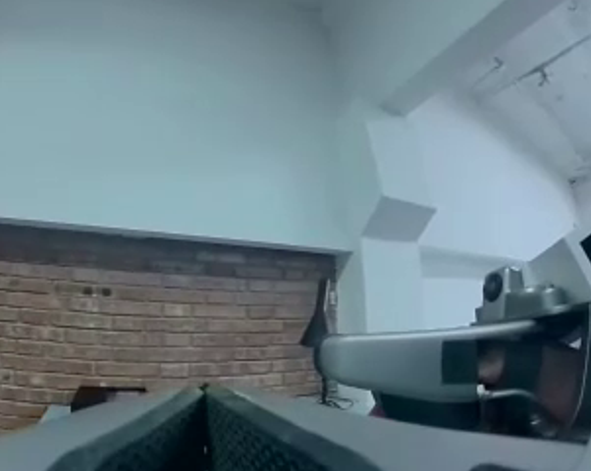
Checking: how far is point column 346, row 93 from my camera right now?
163.8 centimeters
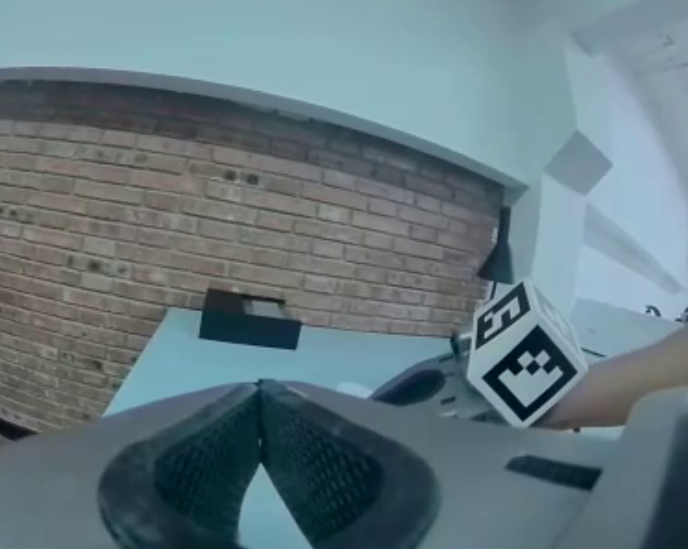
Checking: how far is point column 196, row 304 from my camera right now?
78.3 centimeters
